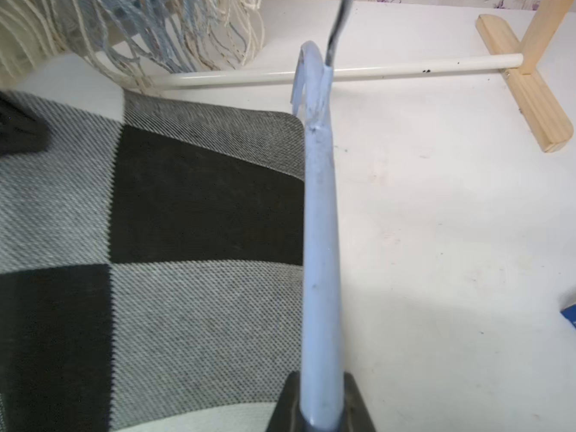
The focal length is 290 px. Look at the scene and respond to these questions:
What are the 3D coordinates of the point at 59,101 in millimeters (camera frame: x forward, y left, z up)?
(155, 111, 52)

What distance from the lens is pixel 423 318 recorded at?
19.5 cm

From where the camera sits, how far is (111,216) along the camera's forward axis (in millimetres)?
158

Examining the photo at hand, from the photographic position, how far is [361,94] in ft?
1.083

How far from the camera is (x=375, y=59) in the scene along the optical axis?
36.2cm

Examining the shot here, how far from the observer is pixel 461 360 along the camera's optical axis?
0.586 ft

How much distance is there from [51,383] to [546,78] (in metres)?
0.490

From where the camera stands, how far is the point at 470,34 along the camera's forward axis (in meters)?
0.370

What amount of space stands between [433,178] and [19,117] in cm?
27.7

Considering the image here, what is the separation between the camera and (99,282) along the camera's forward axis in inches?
5.90

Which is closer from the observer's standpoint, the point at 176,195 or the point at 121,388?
the point at 121,388

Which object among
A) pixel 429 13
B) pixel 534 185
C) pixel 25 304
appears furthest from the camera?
pixel 429 13

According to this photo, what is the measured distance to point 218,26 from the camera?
33.6 cm

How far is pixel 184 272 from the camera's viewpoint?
0.162 metres

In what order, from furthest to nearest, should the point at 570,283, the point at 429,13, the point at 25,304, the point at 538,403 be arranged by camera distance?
the point at 429,13, the point at 570,283, the point at 538,403, the point at 25,304

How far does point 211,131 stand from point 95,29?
0.162 m

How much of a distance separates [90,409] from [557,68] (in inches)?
20.00

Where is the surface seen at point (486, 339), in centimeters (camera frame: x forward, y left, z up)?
(18.2, -13.5, -7.8)

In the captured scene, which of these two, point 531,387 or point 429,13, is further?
point 429,13

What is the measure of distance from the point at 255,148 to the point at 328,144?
0.114 meters

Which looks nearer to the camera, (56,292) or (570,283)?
(56,292)

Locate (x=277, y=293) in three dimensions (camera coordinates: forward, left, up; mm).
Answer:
(168, 5, -42)

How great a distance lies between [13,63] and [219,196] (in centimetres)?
21.3
